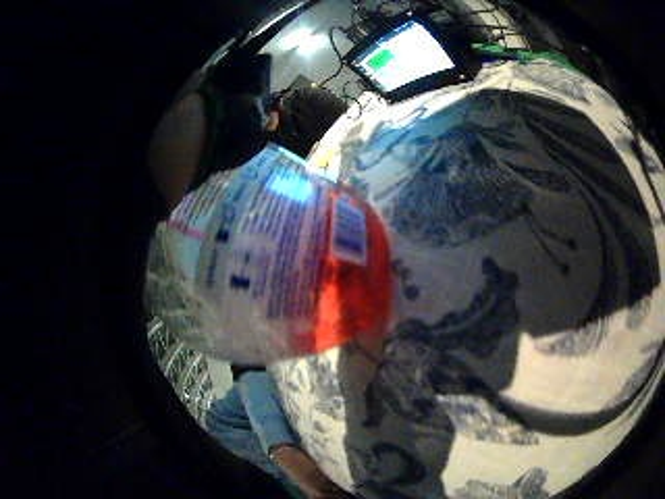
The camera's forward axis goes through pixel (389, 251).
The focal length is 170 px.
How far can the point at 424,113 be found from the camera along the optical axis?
117mm

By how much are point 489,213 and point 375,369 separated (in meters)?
0.105

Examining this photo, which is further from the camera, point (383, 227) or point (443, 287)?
point (383, 227)

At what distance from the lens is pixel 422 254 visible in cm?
8.5

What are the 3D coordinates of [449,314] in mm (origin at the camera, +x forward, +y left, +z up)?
(69, -26, -28)

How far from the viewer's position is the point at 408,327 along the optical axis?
3.18 inches

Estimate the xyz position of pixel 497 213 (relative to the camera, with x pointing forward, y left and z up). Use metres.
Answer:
(0.064, -0.048, 0.017)

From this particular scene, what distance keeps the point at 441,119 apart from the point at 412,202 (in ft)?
0.253

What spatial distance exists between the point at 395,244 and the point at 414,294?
0.031 meters

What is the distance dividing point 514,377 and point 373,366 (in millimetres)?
78

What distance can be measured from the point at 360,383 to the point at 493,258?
110 millimetres

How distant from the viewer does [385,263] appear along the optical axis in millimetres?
94

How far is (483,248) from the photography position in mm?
66

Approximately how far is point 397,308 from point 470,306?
0.127ft

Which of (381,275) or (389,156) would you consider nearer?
(381,275)

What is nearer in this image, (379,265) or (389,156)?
(379,265)

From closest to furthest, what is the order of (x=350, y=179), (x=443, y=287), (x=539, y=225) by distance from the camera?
(x=539, y=225) < (x=443, y=287) < (x=350, y=179)

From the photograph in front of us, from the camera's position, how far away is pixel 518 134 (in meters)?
0.060

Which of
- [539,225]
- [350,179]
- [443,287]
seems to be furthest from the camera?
[350,179]

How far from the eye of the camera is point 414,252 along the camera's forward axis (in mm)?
89

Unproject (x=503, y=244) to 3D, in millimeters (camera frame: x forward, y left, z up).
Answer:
(60, -47, 3)

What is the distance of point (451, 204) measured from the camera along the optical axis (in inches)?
3.17

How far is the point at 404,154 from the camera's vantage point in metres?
0.117
